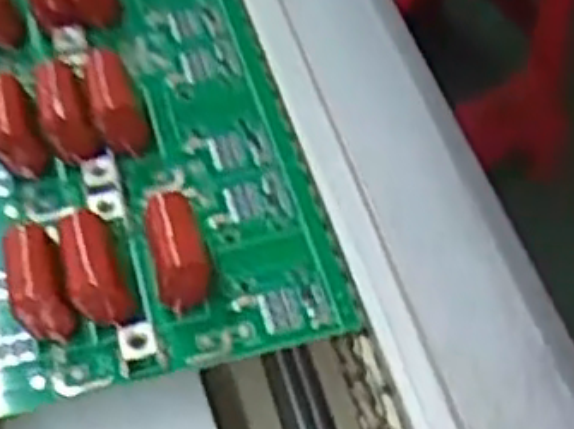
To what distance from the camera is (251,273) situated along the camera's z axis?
11.71 inches

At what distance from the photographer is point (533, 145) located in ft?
4.691

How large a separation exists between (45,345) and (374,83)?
0.432 feet

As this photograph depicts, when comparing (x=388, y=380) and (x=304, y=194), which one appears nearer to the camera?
(x=388, y=380)

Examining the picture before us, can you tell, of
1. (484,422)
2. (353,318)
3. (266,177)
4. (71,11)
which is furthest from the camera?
(71,11)

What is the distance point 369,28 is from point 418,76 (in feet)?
0.087

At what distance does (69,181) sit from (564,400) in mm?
160

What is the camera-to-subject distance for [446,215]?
0.300 meters

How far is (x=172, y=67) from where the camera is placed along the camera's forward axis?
0.351 metres

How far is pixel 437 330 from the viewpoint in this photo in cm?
27.8

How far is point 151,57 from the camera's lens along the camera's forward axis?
35.3cm

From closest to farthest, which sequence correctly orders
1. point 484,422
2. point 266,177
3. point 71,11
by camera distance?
point 484,422 < point 266,177 < point 71,11

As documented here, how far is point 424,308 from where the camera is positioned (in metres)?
0.284

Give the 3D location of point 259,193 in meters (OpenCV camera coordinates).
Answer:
(-0.009, -0.007, 0.314)

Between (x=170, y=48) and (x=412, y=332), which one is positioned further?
(x=170, y=48)

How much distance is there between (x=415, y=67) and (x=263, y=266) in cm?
8.6

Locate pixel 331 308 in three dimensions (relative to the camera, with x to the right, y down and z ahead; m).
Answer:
(0.013, 0.026, 0.289)

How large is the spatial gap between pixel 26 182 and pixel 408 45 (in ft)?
0.438

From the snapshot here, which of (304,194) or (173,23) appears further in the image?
(173,23)

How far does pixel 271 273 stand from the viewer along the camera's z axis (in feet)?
0.973

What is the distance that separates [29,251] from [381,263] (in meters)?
0.099

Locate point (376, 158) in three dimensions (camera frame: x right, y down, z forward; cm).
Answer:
(2.7, -1.7, 31.2)

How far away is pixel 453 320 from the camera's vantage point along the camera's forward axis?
10.97 inches
